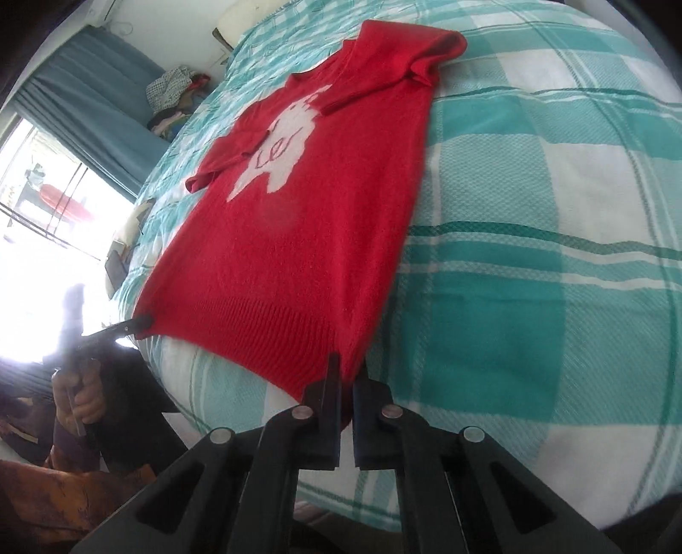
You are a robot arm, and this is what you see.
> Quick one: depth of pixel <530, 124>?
Around 4.8 inches.
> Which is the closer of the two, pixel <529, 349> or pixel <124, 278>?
Pixel <529, 349>.
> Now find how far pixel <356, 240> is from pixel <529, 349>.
Around 4.4 inches.
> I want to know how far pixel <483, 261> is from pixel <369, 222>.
Around 2.8 inches.
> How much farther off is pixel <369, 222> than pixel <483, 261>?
Around 1.3 inches.
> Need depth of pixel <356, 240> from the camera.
Around 6.0 inches.
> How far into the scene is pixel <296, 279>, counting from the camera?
Around 7.0 inches.
